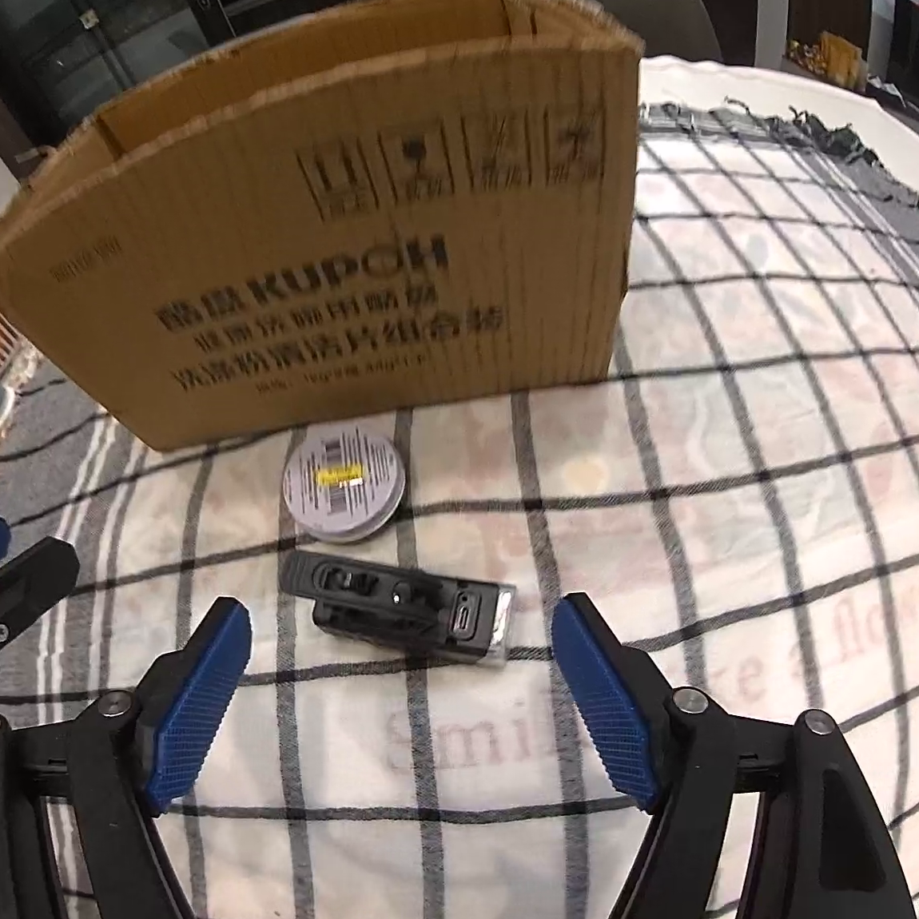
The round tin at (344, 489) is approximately 5 cm in width.
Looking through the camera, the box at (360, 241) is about 13 cm away.
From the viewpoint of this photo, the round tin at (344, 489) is 19 cm away.
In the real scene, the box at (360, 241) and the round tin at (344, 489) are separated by 9 cm, point to point.
